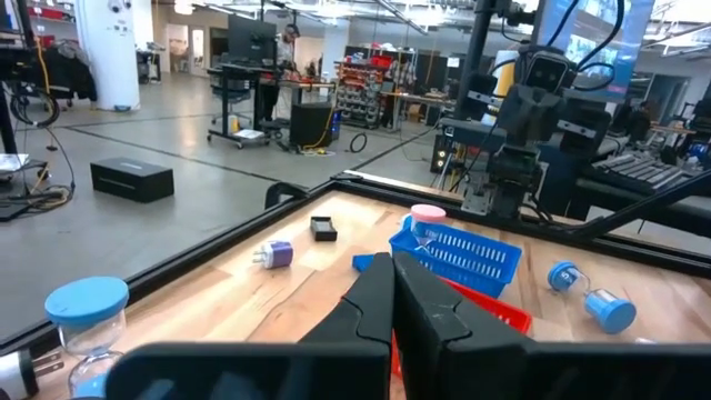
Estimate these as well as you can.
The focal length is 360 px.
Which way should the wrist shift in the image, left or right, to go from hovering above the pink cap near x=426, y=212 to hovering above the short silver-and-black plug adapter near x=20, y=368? left
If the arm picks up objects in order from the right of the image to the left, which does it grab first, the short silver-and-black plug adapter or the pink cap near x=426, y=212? the pink cap
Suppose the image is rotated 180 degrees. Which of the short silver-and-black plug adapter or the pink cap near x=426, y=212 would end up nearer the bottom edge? the pink cap
